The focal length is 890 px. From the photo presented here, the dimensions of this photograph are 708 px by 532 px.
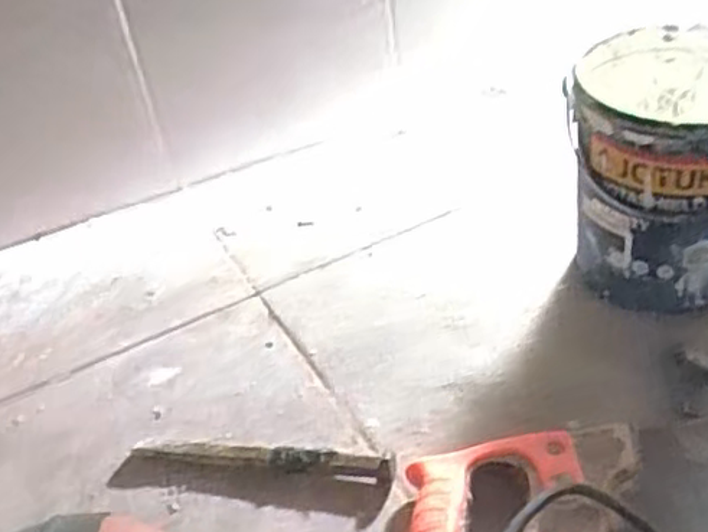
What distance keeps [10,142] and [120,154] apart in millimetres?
153

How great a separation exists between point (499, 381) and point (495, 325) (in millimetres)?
58

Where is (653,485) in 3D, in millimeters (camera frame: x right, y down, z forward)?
(186, 136, 543)

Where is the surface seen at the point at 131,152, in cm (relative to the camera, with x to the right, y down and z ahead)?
(-27.2, -14.0, 110.2)

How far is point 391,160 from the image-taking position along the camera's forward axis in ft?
3.050

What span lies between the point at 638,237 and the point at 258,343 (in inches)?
11.87

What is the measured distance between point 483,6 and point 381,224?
11.62 inches

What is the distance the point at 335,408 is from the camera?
64.4 centimetres

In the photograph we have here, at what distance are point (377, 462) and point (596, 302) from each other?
0.224m

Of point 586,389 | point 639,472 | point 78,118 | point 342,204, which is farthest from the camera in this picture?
point 78,118

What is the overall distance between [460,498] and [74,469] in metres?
0.275

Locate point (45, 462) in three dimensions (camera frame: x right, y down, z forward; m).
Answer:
(-0.217, 0.138, 0.634)

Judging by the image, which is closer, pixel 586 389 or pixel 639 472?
pixel 639 472

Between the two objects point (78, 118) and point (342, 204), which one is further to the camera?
point (78, 118)

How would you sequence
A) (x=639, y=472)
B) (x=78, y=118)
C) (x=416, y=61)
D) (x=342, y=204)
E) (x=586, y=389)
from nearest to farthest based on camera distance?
(x=639, y=472) → (x=586, y=389) → (x=342, y=204) → (x=416, y=61) → (x=78, y=118)

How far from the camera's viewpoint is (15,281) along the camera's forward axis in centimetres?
80.3

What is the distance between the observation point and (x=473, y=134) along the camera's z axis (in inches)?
37.68

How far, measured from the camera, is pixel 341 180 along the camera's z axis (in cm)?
87.1

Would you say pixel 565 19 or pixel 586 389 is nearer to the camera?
pixel 586 389

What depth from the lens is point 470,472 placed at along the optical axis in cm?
54.4

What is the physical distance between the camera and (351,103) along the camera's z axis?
3.254 ft

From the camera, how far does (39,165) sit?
3.829 ft

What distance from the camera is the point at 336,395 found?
0.654m
